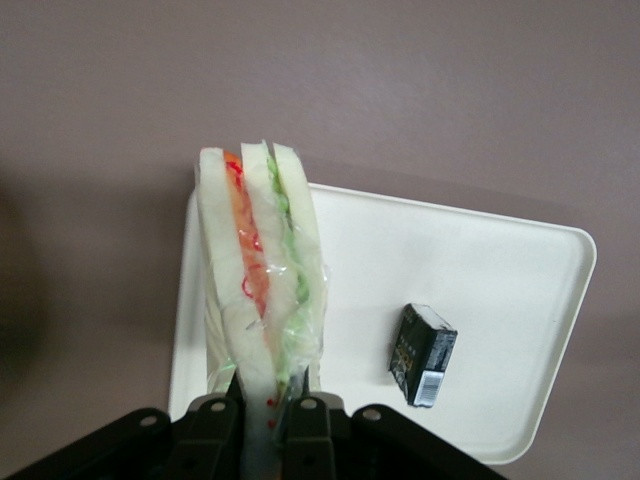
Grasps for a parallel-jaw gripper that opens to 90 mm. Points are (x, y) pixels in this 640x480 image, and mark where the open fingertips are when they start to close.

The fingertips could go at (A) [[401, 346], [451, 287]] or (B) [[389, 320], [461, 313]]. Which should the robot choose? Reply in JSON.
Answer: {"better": "B", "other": "finger_hits_object"}

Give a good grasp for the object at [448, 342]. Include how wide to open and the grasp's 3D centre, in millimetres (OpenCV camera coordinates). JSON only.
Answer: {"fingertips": [[384, 332], [456, 346]], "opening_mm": 74, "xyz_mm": [90, 86, 352]}

